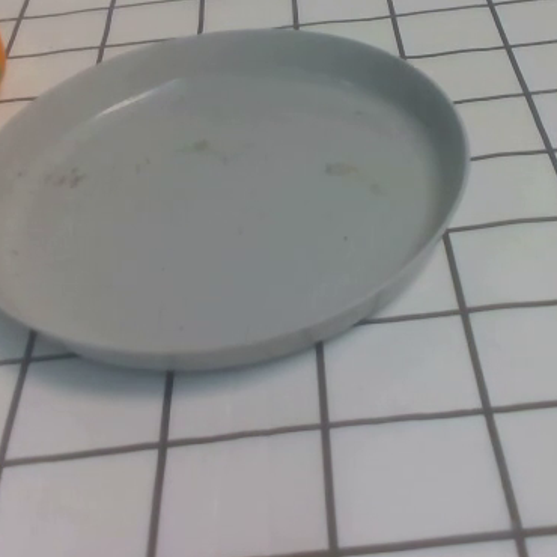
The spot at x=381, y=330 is 0.0 inches above the table.
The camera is 9.2 inches above the table.
